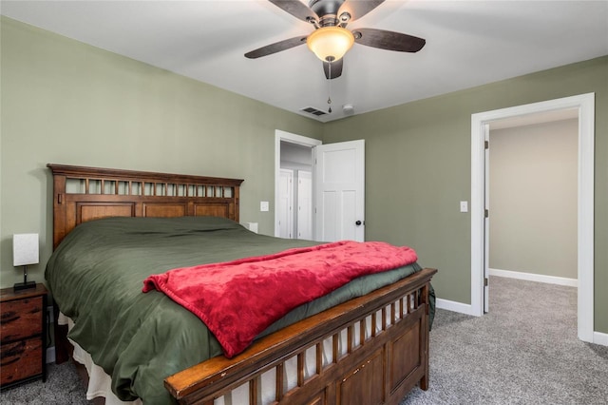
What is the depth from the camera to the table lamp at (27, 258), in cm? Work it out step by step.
Edges: (26, 233), (26, 289)
True span parallel to the image plane ≈ 37.3 cm
Apparent span = 289 − 233 = 56 px
Focal length ≈ 300 px
Distance from the camera = focal length × true span / apparent span = 300 × 37.3 / 56 = 199.8 cm
